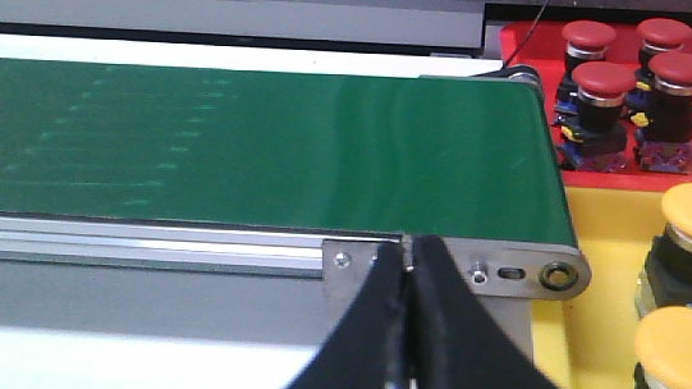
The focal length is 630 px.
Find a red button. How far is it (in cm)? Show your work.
Pixel: (586, 35)
Endpoints: (562, 35), (615, 35)
Apparent size = 615 − 562 = 53 px
Physical size ≈ 3.6 cm
Distance from the camera = focal length × physical size ÷ apparent size = 630 × 3.6 ÷ 53 = 42.8 cm
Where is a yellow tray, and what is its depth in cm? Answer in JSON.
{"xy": [583, 335], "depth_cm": 31.0}
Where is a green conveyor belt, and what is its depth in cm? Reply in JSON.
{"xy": [416, 156], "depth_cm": 32.2}
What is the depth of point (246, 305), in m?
0.299
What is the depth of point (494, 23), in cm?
57.7
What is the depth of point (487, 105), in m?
0.367
